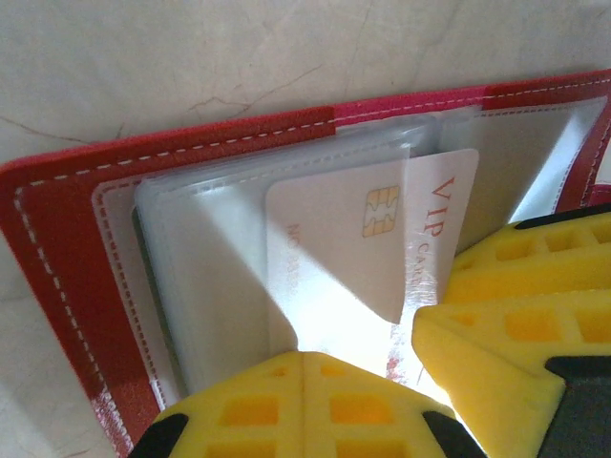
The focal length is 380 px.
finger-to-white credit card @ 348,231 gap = 38 mm.
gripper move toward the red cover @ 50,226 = Left: 42 mm, up: 46 mm, back: 13 mm.
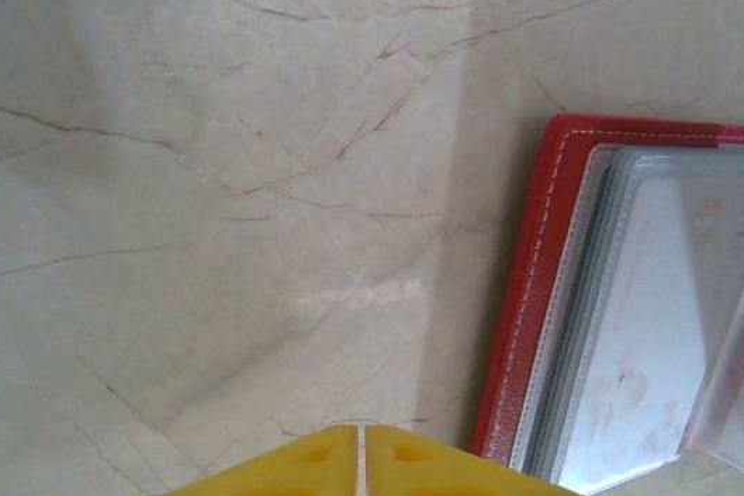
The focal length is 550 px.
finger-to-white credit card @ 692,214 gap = 93 mm.
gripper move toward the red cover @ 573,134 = Right: 41 mm, up: 45 mm, forward: 38 mm.
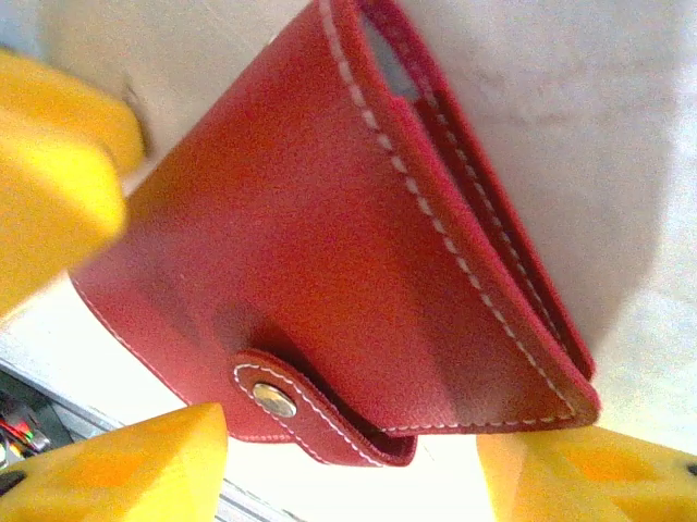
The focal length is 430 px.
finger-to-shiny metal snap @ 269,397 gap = 19 mm.
